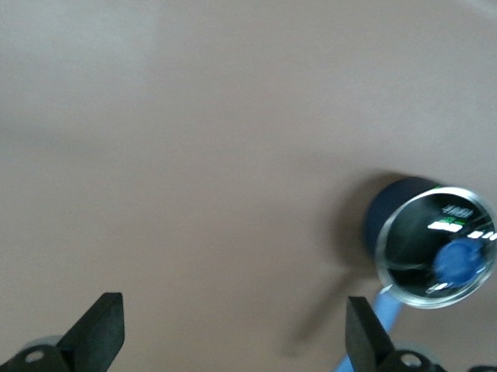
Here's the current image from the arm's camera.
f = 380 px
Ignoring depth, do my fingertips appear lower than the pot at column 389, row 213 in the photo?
yes
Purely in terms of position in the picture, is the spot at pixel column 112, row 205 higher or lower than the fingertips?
higher
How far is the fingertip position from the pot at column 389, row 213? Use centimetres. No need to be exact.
39 cm
